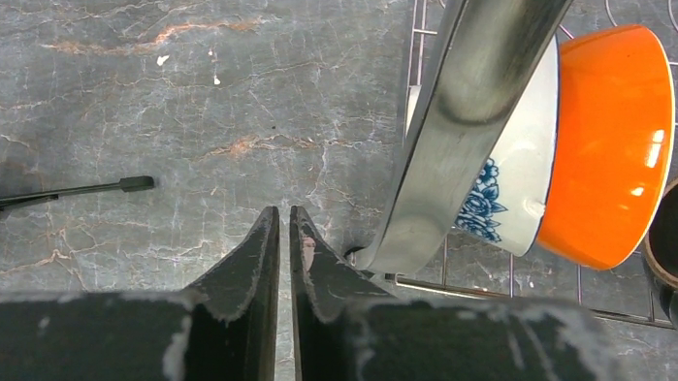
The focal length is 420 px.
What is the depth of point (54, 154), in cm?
31.3
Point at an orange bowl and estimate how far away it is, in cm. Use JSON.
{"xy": [615, 129], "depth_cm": 16.0}
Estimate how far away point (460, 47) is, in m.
0.086
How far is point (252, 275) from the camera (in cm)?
8.6
